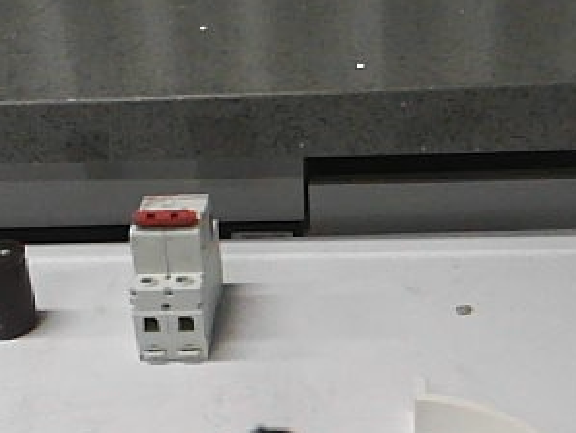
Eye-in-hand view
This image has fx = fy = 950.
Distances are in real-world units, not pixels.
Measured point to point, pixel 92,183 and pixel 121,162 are 0.03 metres apart.
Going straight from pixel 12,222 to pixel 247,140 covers 0.16 metres.
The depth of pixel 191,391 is 0.45 metres.
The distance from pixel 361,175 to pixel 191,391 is 0.20 metres.
